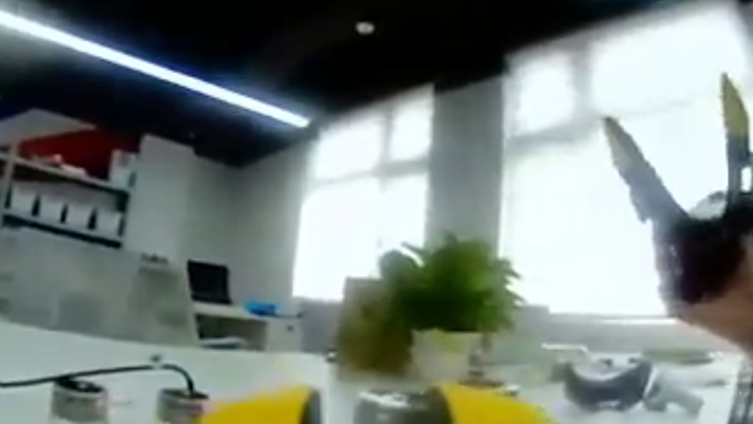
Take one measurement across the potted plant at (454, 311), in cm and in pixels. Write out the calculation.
Physical size ≈ 41.0 cm
Edges: (361, 293), (512, 323)
Apparent size = √((512 − 361)² + (323 − 293)²) = 154 px
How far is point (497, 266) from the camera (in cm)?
114.1
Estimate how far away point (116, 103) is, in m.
4.932
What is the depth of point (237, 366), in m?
1.020
